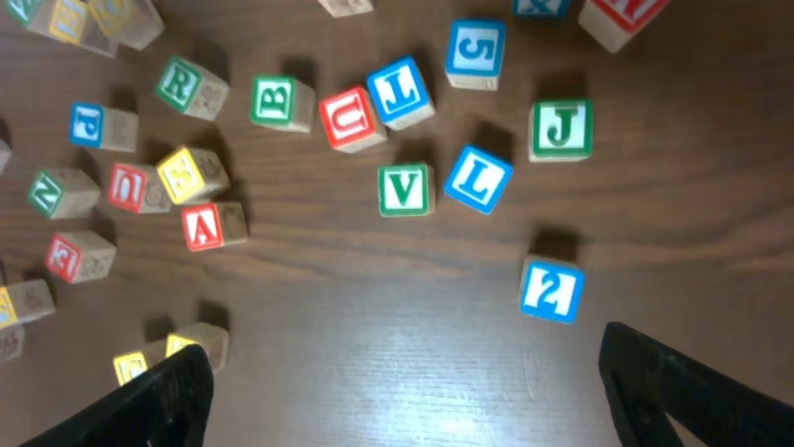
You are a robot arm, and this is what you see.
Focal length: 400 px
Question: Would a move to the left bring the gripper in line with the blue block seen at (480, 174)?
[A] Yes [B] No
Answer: B

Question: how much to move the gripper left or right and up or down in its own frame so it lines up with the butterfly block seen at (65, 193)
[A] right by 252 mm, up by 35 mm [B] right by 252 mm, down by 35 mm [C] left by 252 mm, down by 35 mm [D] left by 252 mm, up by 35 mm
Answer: C

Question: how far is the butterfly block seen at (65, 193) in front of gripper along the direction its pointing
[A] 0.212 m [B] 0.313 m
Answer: A

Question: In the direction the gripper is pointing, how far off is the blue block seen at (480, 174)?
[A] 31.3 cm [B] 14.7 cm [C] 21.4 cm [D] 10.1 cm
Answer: B

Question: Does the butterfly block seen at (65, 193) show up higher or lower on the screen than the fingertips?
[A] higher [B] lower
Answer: A

